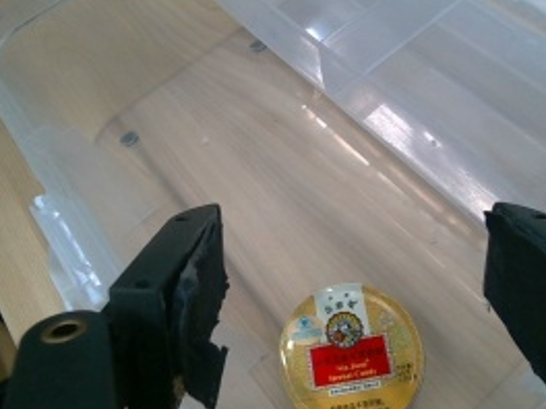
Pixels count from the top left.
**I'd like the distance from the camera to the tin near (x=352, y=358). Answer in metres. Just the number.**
0.210

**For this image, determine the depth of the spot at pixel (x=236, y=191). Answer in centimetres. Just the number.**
29.7

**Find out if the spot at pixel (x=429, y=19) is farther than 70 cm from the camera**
No

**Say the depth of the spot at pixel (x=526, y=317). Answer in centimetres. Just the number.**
7.8

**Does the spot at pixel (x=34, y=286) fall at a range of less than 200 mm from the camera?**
No

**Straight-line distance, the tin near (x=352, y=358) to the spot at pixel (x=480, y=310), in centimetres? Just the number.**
7.6

